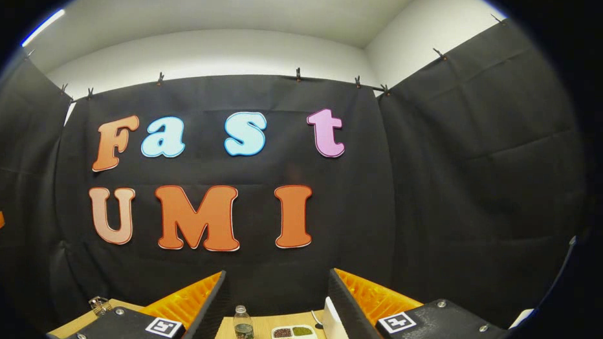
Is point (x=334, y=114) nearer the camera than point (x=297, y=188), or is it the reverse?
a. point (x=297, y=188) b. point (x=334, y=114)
a
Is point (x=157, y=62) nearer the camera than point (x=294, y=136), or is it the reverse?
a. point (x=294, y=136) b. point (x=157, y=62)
a
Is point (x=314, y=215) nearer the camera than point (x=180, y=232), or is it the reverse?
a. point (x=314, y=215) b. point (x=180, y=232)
b
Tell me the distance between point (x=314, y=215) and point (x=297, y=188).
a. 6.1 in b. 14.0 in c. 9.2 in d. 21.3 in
a
